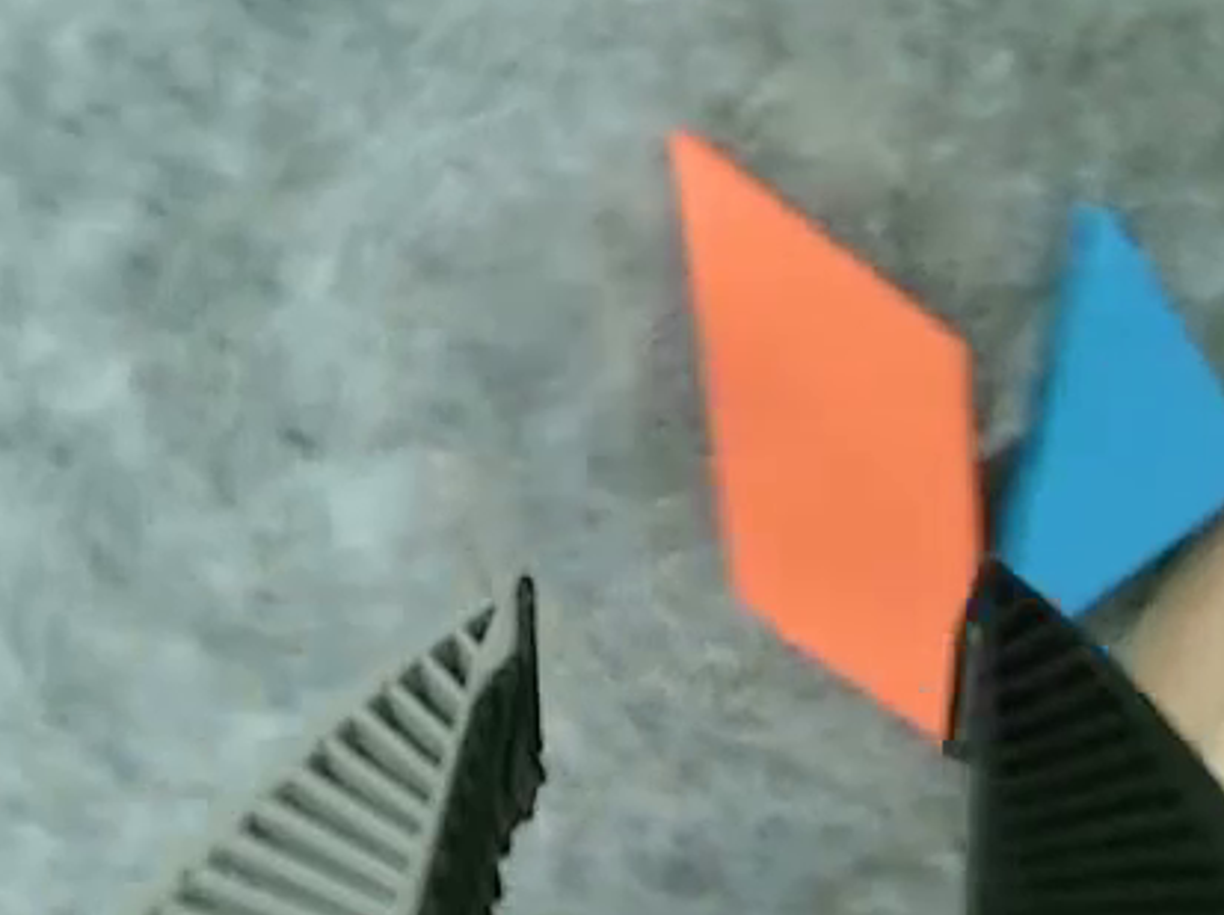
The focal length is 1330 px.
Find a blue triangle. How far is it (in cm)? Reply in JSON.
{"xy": [1139, 448], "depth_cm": 13.6}
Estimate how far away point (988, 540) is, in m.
0.14
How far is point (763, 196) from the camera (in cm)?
12.9
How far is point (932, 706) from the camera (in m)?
0.14
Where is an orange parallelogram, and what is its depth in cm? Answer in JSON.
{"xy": [837, 383], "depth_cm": 13.4}
